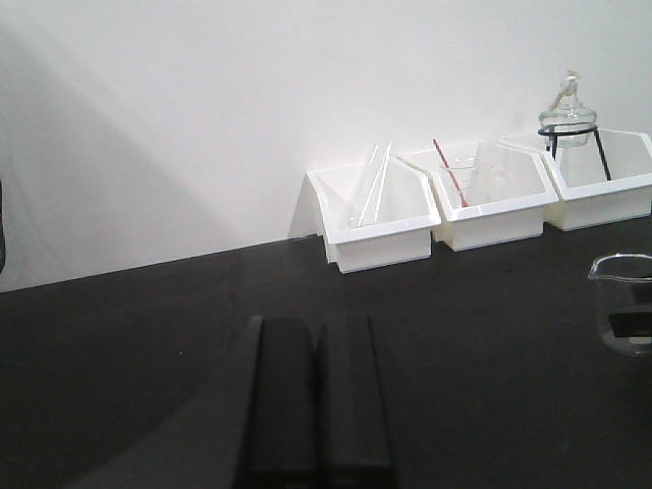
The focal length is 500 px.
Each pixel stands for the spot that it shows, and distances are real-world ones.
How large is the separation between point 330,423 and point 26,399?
1.741 ft

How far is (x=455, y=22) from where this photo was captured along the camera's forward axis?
821 mm

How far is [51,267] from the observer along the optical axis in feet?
2.754

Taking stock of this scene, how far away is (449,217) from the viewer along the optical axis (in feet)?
2.174

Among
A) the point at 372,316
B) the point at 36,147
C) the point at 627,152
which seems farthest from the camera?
the point at 36,147

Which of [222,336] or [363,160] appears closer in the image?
[222,336]

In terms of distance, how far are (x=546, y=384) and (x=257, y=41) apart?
0.630 metres

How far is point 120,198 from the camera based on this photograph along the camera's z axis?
826 millimetres

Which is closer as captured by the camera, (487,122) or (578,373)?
(578,373)

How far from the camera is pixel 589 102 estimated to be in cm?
88.2

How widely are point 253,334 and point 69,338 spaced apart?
60.3 cm

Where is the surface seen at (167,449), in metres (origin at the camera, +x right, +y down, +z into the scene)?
(-0.020, 0.031, 0.069)

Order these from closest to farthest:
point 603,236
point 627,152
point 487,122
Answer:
point 603,236, point 627,152, point 487,122

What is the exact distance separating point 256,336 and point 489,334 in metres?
0.426

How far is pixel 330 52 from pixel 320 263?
34.1 cm

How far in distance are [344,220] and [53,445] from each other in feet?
1.755

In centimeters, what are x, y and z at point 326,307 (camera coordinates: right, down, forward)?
(1.4, 10.2, 59.3)

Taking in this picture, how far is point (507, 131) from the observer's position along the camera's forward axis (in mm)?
878

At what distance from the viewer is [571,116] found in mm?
724

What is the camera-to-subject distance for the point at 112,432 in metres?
0.430

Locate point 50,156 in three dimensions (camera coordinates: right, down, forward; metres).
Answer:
(-0.416, -0.102, 0.797)

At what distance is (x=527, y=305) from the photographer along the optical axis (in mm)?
526
